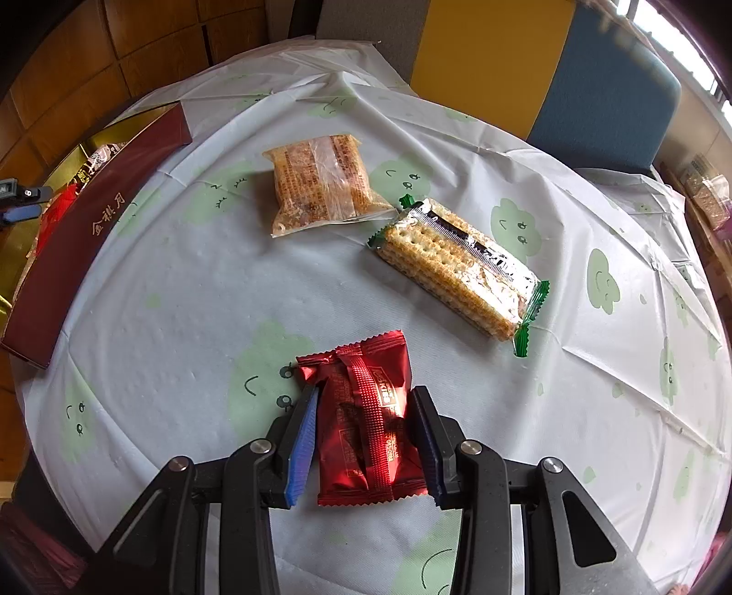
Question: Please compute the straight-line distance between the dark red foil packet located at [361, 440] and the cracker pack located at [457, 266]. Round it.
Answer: around 0.10 meters

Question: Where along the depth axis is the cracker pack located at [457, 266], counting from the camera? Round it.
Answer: around 0.14 meters

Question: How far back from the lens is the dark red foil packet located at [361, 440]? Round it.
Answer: around 0.10 meters

